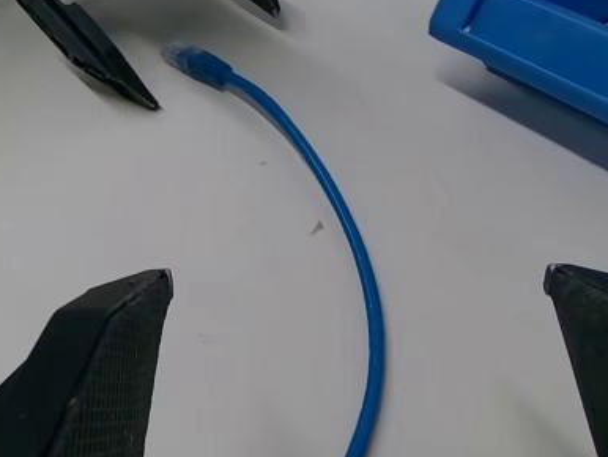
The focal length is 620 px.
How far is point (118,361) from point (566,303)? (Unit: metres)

0.067 m or so.

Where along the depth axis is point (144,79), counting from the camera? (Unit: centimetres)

It's roughly 27.3 cm from the lens.

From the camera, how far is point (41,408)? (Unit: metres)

It's about 0.062 m away.

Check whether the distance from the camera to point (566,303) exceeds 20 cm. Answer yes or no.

no

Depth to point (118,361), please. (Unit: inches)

Roughly 3.0 in.

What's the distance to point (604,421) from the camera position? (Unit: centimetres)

I'd say 8.4 cm.

